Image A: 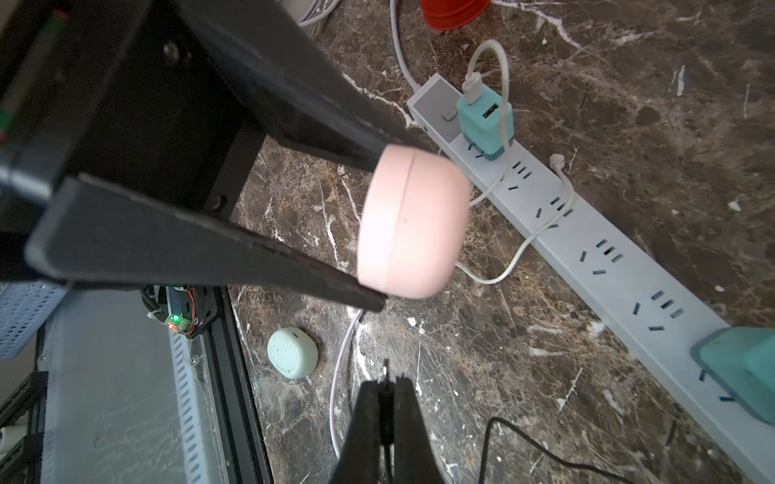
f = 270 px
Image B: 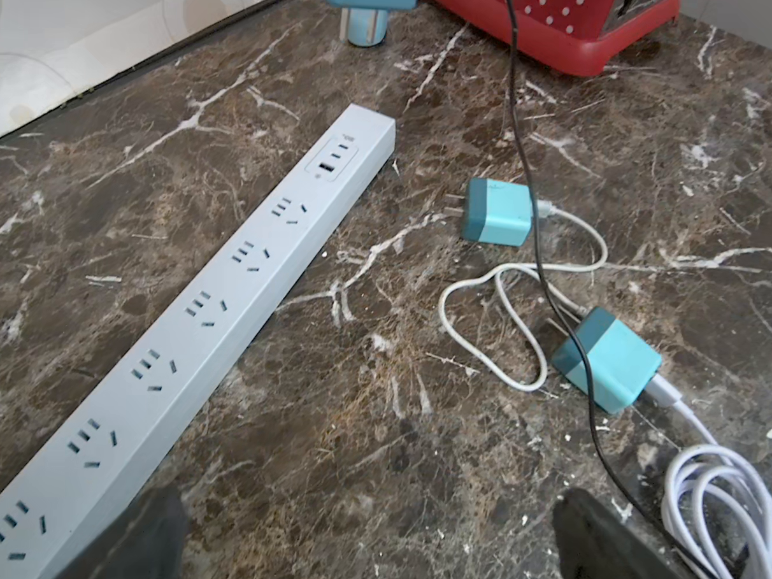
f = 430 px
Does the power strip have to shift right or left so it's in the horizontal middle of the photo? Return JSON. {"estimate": "right"}
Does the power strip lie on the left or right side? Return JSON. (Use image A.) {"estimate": "right"}
